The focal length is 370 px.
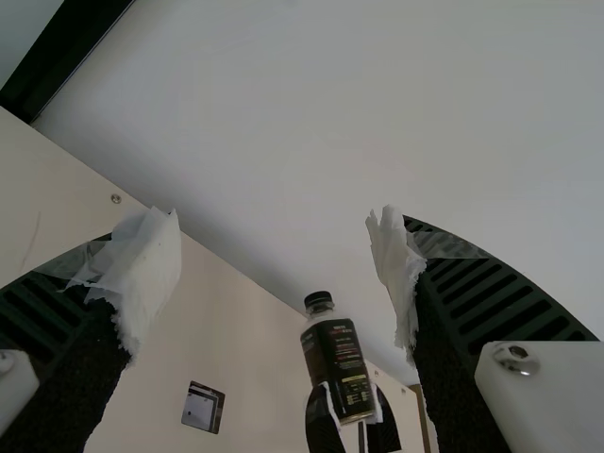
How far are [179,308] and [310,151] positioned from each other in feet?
0.945

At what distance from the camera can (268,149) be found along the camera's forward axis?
515mm

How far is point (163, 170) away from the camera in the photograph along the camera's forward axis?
54.8 cm

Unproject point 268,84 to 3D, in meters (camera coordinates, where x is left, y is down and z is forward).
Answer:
(0.041, -0.167, 0.450)

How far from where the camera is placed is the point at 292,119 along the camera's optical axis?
48.2cm

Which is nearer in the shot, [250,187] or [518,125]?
[518,125]

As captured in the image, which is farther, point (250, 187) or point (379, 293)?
point (379, 293)

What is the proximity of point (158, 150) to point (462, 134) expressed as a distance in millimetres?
420

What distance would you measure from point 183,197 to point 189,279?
130 millimetres

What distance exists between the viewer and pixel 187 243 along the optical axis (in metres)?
0.582

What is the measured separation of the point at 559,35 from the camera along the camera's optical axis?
0.396 m

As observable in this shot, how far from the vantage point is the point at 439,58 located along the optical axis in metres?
0.418

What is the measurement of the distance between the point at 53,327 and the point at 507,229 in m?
0.639

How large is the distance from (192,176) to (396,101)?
0.310 m

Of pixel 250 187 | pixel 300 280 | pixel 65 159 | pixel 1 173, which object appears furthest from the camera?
pixel 300 280

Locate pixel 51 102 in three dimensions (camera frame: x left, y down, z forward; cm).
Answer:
(32.9, -15.5, 47.8)

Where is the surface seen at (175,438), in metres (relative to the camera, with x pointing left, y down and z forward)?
(0.154, 0.264, 0.442)

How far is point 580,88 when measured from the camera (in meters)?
0.433

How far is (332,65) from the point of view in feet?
1.414

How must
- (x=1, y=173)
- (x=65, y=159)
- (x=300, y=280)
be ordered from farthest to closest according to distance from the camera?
(x=300, y=280) > (x=65, y=159) > (x=1, y=173)

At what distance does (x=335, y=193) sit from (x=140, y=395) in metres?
0.370

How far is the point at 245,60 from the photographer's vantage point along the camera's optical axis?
43.2 centimetres
